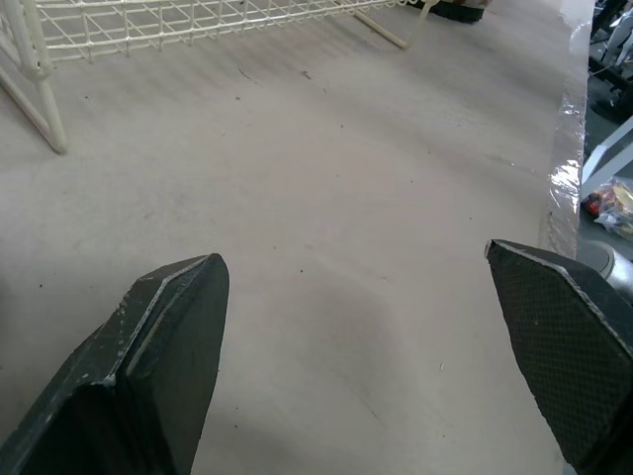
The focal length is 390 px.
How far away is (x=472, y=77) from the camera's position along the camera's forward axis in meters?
0.287

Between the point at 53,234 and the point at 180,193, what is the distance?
40 mm

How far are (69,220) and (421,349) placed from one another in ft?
0.388

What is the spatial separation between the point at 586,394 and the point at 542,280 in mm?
22

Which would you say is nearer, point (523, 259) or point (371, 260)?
point (523, 259)

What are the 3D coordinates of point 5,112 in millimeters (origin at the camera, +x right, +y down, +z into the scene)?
(-112, -45, 137)

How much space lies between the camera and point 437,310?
0.140 metres

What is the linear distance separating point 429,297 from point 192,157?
0.341 ft

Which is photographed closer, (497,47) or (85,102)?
(85,102)

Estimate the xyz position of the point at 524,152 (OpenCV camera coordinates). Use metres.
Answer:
(0.127, -0.052, 0.240)

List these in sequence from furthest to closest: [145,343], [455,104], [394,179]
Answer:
1. [455,104]
2. [394,179]
3. [145,343]

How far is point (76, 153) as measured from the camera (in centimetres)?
13.4

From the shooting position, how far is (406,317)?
0.134 metres

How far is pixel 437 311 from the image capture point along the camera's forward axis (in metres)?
0.139

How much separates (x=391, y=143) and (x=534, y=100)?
0.170m

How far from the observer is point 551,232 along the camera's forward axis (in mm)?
197

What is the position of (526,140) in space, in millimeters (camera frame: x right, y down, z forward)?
(135, -63, 252)

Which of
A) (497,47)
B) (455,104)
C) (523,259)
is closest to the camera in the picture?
(523,259)

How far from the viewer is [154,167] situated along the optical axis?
0.462ft

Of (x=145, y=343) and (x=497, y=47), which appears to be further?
(x=497, y=47)

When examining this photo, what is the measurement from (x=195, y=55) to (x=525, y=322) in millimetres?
190

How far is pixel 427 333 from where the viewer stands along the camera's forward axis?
13.3 centimetres

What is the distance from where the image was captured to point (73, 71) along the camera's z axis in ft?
0.524
